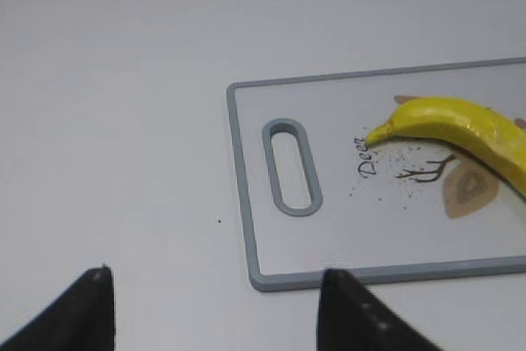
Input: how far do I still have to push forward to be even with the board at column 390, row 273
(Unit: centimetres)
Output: 22.1 cm
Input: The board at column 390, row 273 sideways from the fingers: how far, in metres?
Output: 0.130 m to the right
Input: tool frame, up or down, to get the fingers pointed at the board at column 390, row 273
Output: down
